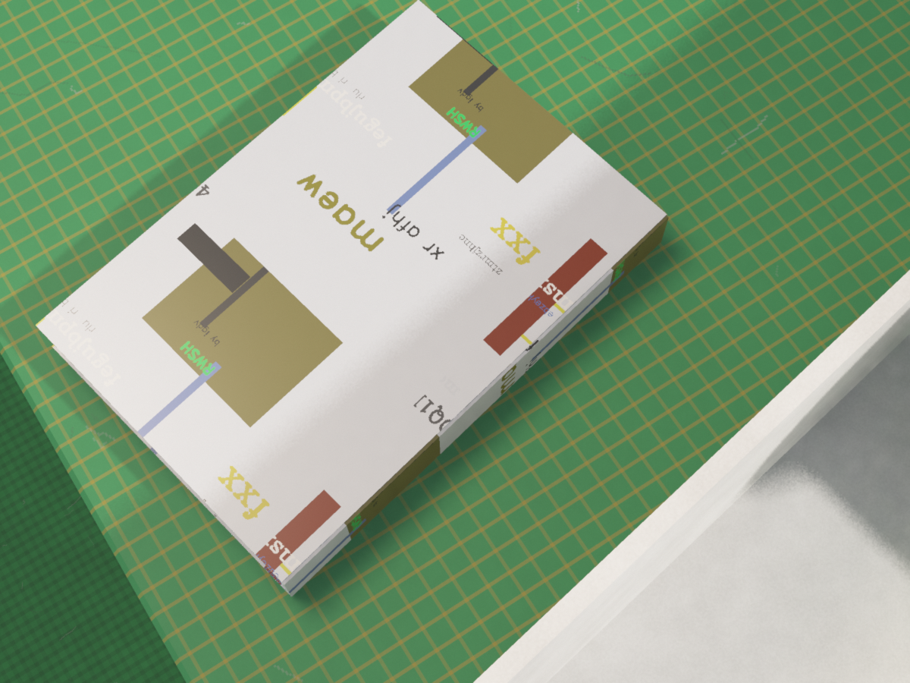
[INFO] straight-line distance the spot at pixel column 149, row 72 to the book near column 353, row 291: 12.8cm
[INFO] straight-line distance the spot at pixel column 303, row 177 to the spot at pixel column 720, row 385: 16.0cm
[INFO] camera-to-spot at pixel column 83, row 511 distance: 140.4cm
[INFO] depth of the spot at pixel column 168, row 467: 48.6cm
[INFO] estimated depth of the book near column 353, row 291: 48.6cm
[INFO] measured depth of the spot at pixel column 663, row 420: 49.2cm
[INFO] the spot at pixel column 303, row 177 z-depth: 50.1cm
